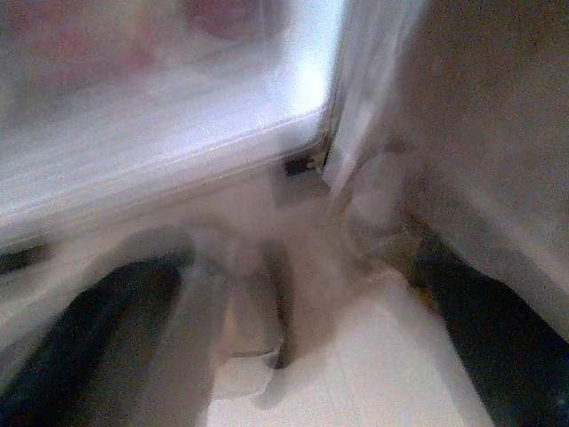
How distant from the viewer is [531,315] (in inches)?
2.54

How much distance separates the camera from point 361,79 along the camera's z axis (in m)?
0.34

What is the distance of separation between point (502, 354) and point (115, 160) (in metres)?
0.54

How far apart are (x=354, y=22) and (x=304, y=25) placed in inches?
5.73

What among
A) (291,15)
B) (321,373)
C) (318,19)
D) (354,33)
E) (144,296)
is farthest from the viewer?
(321,373)

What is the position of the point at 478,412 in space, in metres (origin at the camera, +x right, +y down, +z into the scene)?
(0.038, 0.040, 0.070)

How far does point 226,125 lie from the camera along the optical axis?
1.703 ft

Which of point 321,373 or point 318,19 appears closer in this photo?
point 318,19

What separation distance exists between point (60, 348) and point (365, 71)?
1.068ft

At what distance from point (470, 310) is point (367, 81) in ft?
0.97

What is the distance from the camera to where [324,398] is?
0.57m

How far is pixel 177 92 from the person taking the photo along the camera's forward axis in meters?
0.51

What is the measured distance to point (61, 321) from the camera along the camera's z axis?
0.220ft

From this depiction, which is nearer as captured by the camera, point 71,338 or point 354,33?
point 71,338

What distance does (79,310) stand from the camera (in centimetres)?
6.9

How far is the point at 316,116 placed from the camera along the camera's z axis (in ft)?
1.68

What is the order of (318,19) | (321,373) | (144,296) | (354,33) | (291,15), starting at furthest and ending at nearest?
(321,373), (291,15), (318,19), (354,33), (144,296)

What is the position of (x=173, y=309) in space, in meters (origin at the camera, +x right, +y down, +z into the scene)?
(-0.032, 0.029, 0.104)

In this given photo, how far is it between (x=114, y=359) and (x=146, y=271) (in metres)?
0.02

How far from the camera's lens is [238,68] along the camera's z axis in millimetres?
512

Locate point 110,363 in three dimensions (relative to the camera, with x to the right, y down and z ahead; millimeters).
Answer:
(-32, 29, 67)

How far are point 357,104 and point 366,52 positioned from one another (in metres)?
0.08
